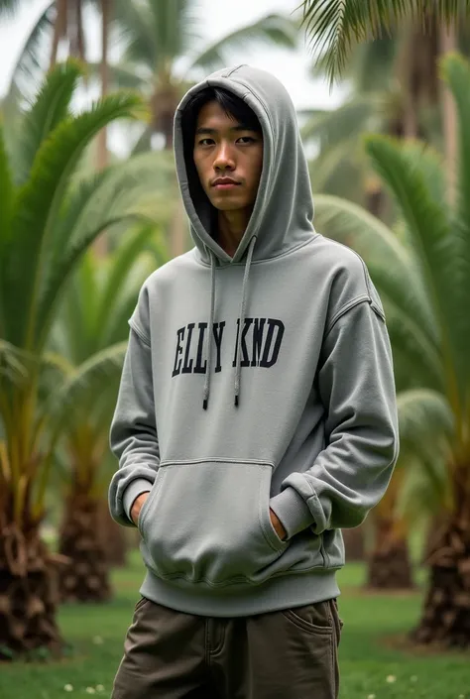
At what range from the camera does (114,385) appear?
507 inches

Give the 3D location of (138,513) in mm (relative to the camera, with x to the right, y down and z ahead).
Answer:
(-248, 419, 2756)

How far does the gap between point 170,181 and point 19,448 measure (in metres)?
17.2

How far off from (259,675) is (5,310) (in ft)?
22.8

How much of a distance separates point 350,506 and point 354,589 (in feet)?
52.0

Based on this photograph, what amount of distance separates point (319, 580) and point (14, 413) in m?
7.02

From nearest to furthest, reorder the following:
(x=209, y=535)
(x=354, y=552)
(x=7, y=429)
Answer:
(x=209, y=535) → (x=7, y=429) → (x=354, y=552)

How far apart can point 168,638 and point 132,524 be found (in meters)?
0.34

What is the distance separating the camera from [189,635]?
264 cm

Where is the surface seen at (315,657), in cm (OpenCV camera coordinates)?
(19, 74, 257)

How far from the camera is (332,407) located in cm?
269

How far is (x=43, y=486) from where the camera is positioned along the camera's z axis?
32.5 feet

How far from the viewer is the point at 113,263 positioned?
527 inches

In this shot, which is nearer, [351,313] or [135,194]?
[351,313]

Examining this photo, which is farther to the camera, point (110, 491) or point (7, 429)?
point (7, 429)

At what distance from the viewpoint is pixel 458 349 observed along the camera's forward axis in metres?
10.5

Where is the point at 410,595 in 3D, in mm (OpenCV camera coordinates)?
(2758, 3875, 16953)

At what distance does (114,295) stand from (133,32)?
60.3ft

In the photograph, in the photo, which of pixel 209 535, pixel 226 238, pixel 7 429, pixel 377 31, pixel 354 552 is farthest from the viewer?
pixel 354 552

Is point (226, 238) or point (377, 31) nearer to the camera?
point (226, 238)

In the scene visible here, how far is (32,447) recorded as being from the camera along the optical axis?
375 inches

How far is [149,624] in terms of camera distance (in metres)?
2.71

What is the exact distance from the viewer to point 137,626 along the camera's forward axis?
2.75 meters
